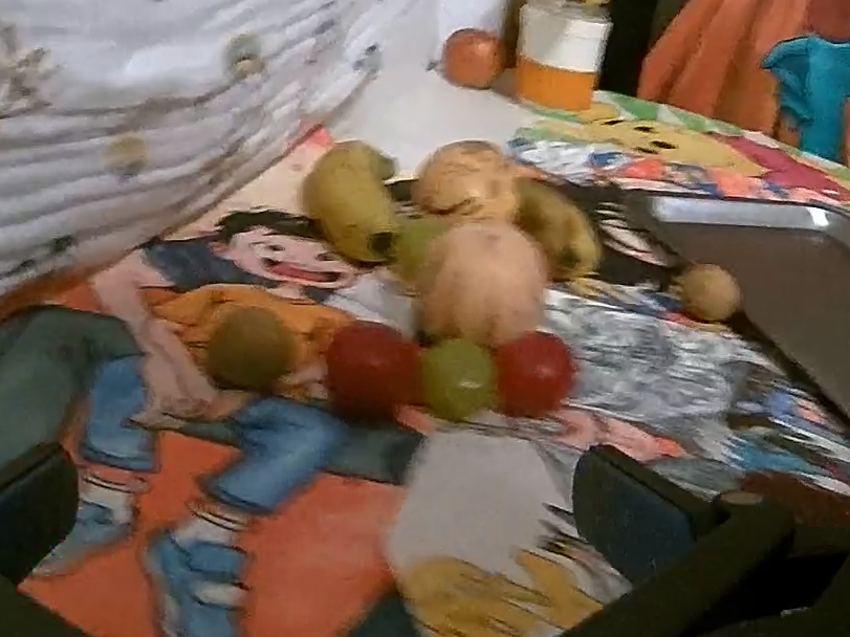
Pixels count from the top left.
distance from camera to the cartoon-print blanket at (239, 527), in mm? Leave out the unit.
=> 190
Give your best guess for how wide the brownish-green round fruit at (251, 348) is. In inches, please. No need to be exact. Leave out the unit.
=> 1
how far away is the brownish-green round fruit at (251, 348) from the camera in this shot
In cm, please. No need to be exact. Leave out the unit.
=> 24
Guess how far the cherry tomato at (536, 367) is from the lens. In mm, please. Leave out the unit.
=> 249
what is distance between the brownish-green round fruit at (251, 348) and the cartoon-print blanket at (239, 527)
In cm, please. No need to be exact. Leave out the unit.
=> 7
